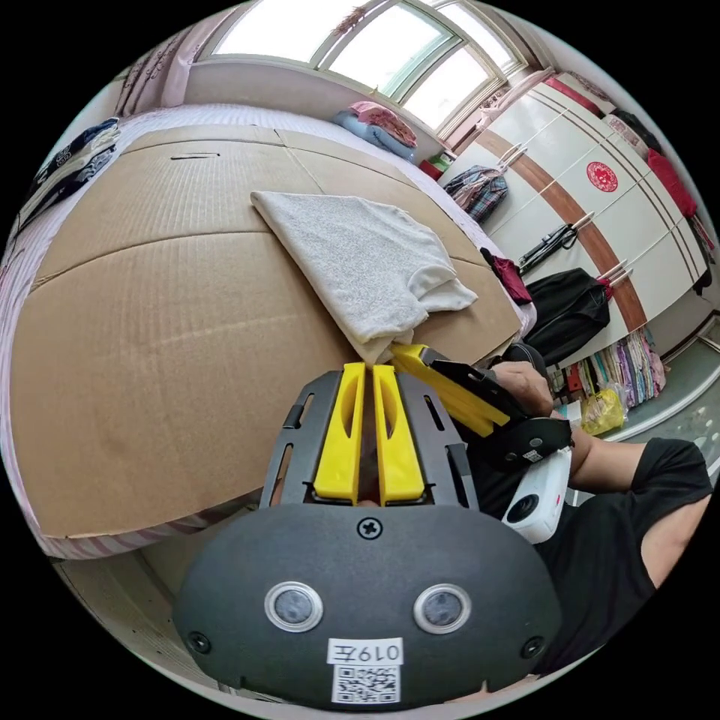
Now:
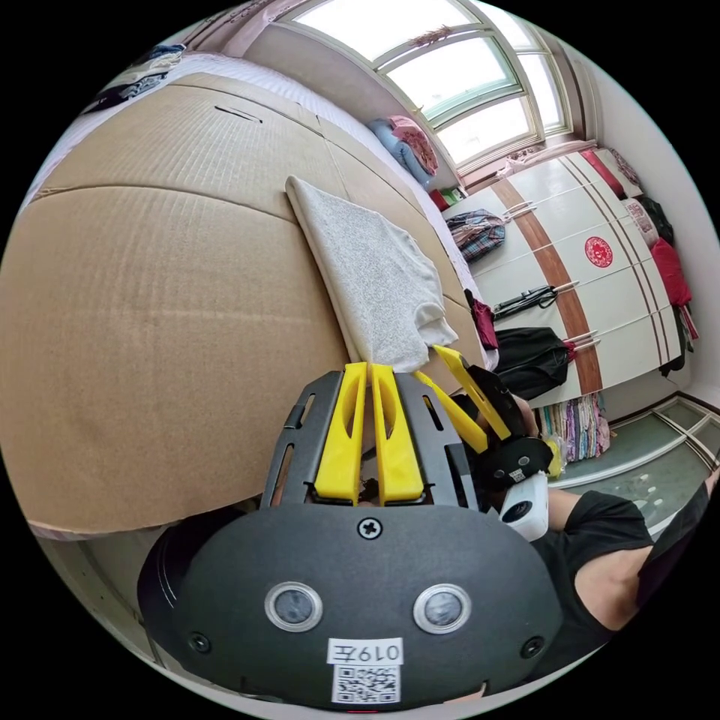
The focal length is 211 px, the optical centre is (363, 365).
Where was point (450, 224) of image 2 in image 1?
[449, 190]
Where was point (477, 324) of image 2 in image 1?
[502, 280]
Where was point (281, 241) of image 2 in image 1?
[256, 252]
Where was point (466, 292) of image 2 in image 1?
[481, 251]
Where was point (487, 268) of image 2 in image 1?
[500, 222]
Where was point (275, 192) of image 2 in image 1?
[244, 211]
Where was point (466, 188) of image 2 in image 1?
[452, 150]
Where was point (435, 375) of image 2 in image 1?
[458, 340]
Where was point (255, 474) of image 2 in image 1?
[258, 466]
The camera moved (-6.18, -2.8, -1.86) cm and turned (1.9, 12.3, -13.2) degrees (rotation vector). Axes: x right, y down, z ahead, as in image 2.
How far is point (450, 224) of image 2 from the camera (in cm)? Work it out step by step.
Match in image 1: (449, 190)
Lens distortion: too large to triangulate
Depth by eye ≈ 273.6 cm
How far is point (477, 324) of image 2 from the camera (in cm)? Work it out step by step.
Match in image 1: (502, 280)
Lens distortion: too large to triangulate
Depth by eye ≈ 133.7 cm
